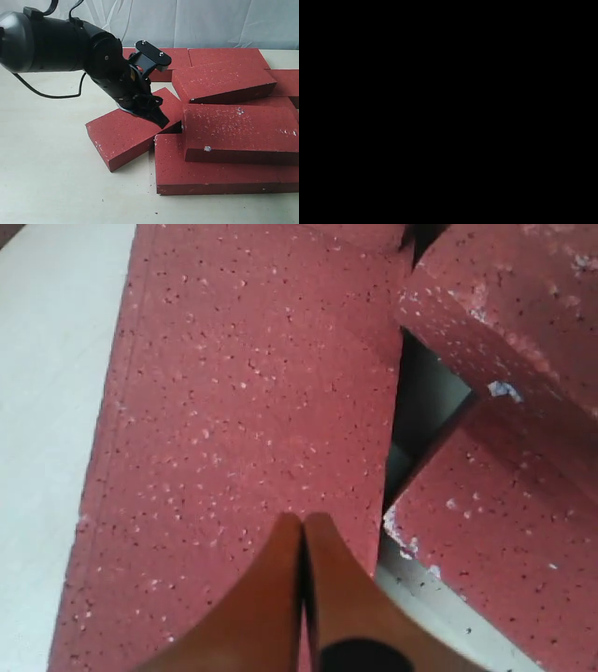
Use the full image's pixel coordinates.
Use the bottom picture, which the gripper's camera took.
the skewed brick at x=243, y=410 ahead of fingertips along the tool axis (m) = 0.077
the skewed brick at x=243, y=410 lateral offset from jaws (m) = left 0.024
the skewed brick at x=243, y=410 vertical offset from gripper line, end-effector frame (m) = up 0.012
